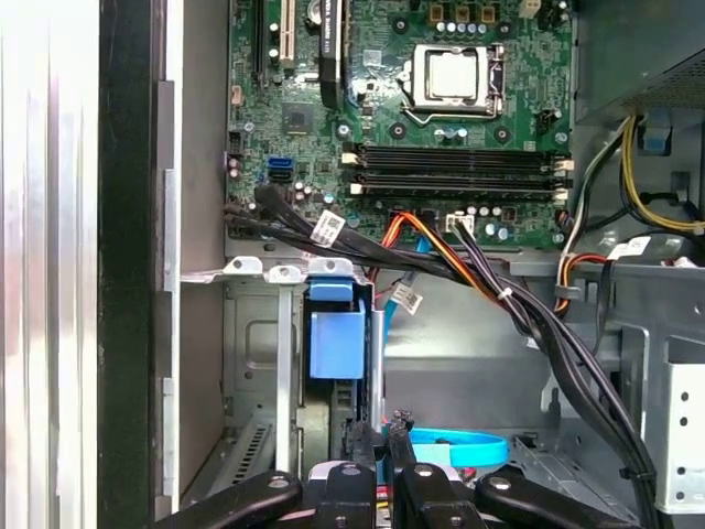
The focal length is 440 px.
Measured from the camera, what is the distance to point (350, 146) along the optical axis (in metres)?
0.29

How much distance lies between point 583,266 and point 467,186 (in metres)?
0.09

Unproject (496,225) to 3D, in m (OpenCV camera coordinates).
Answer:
(0.103, -0.032, 0.311)

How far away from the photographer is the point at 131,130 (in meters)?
0.15

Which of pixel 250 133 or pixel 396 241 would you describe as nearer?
pixel 396 241

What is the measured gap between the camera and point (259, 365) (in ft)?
1.06

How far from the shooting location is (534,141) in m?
0.31

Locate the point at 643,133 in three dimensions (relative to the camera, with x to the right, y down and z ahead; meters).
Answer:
(0.219, -0.102, 0.325)

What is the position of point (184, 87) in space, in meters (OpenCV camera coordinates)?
(-0.085, -0.092, 0.219)

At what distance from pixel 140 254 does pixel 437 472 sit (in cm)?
11.9

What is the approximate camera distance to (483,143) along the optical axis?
0.31 m

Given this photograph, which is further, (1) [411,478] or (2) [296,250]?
(2) [296,250]

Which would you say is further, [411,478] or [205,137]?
[205,137]

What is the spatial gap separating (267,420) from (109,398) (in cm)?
18.3

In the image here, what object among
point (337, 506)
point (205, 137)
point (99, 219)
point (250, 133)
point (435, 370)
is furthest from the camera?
point (435, 370)

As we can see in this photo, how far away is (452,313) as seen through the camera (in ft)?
1.09

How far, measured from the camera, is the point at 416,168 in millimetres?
301

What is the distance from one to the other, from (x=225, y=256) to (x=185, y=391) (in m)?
0.11

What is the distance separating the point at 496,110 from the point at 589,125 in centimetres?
7.7

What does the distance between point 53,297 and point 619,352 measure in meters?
0.43

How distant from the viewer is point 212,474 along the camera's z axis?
0.24 metres

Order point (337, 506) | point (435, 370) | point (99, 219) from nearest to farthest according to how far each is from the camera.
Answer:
point (337, 506) < point (99, 219) < point (435, 370)

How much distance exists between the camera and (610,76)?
281 mm
